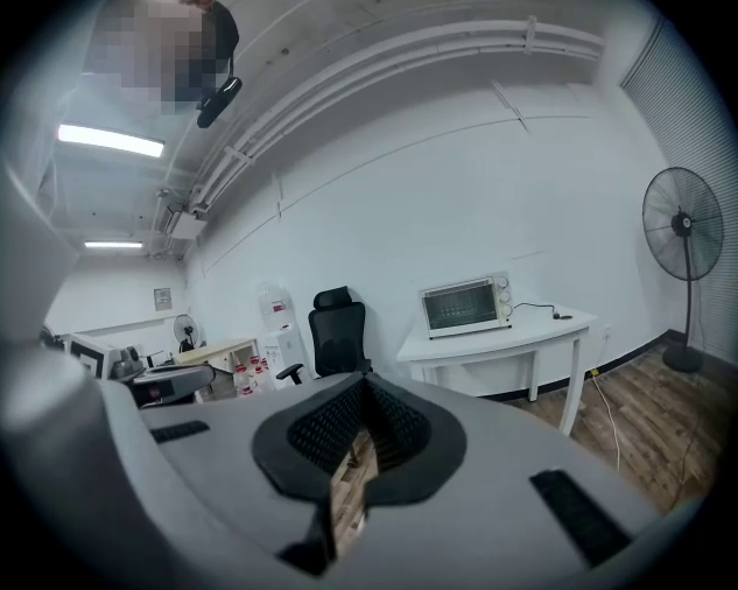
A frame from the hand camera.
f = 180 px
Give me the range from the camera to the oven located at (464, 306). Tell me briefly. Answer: From the lens, the oven located at (464, 306) is about 72.8 centimetres away.
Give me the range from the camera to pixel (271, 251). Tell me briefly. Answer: From the lens, pixel (271, 251) is about 178.7 centimetres away.
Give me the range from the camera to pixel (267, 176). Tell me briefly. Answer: From the lens, pixel (267, 176) is about 173.9 centimetres away.
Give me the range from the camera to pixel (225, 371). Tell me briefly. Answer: From the lens, pixel (225, 371) is about 272.4 centimetres away.
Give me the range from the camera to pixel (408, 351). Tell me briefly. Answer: From the lens, pixel (408, 351) is about 76.2 centimetres away.
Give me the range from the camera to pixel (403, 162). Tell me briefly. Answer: From the lens, pixel (403, 162) is about 114.3 centimetres away.
